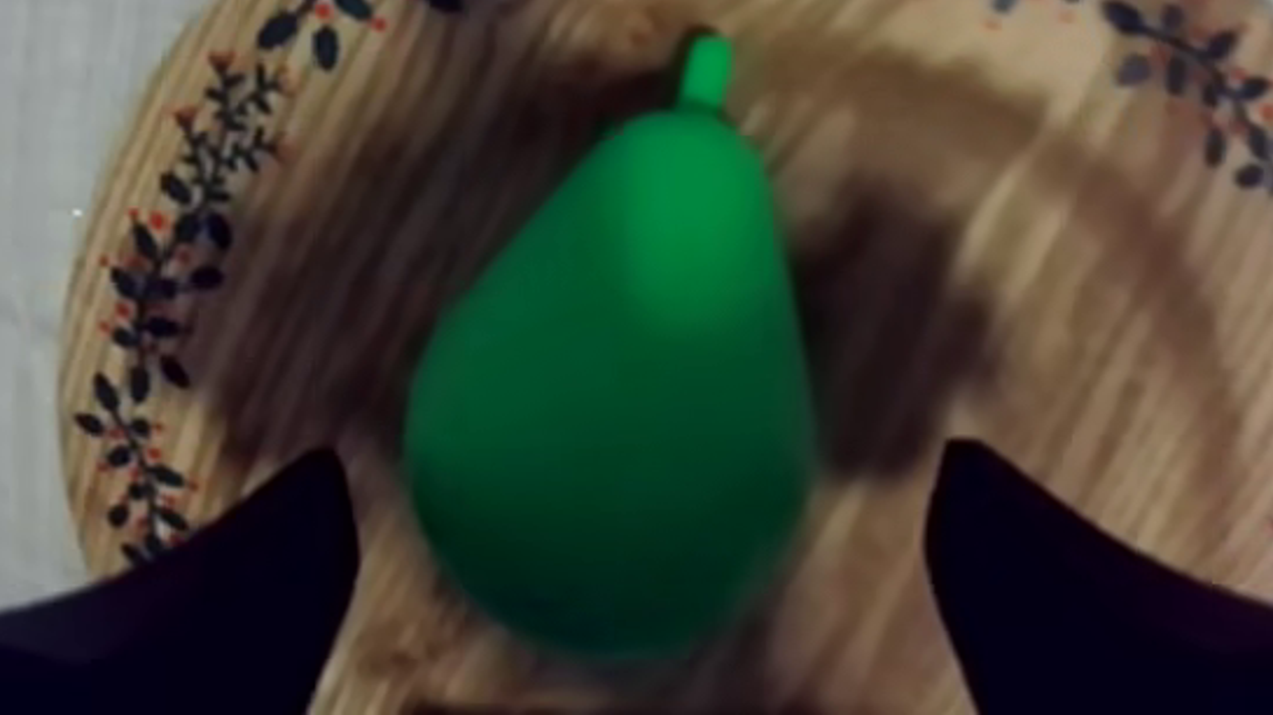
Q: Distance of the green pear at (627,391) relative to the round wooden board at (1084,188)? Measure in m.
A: I'd say 0.093 metres.
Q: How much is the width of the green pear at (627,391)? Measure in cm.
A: I'd put it at 6.9 centimetres.
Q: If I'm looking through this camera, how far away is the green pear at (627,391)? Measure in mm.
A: Estimated at 117 millimetres.
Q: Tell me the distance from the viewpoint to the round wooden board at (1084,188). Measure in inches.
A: Its depth is about 6.0 inches.
